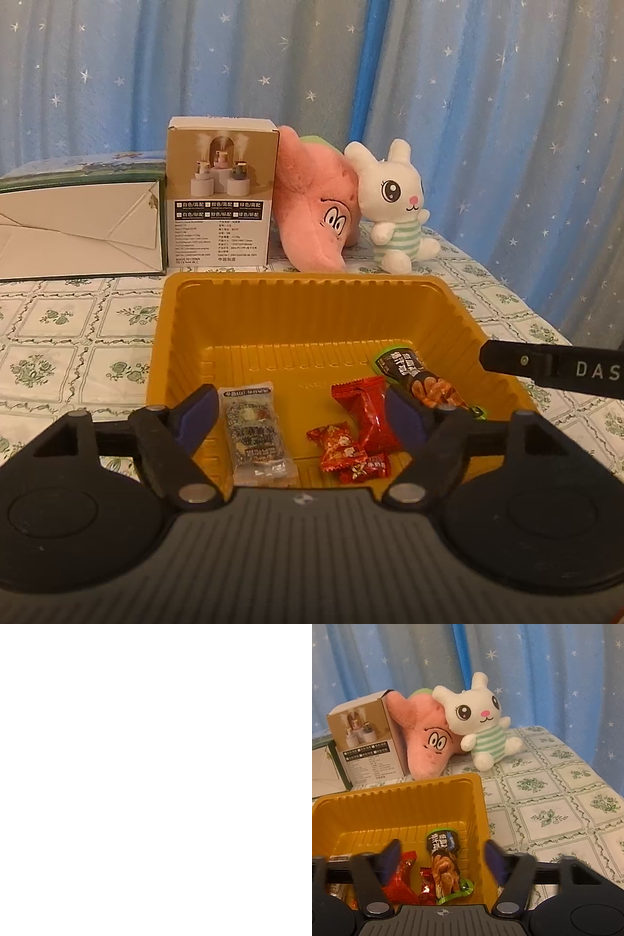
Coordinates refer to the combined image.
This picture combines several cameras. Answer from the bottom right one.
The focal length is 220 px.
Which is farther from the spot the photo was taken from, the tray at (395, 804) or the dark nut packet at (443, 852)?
tray

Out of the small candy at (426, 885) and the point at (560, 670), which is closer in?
small candy at (426, 885)

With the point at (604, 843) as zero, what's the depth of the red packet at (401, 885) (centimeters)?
-3.6

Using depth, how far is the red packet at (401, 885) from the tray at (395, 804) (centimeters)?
13.1

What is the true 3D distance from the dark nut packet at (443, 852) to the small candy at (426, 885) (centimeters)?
4.3

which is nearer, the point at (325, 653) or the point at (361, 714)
point at (361, 714)

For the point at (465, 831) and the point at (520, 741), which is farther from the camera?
point at (520, 741)

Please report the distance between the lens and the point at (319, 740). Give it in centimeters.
43.7

